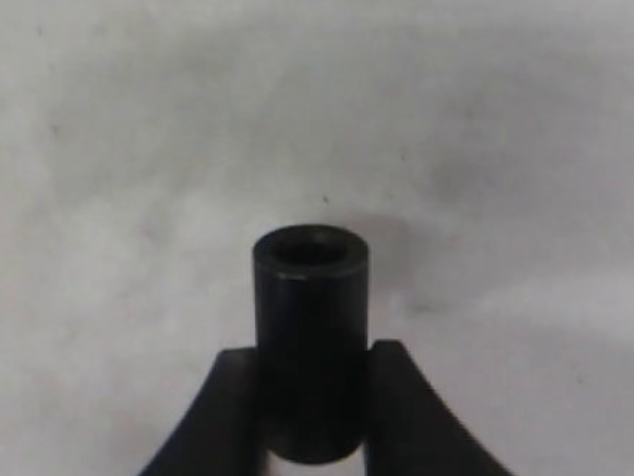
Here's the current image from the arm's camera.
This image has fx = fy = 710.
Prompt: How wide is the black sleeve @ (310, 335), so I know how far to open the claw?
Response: Close to 1.7 centimetres.

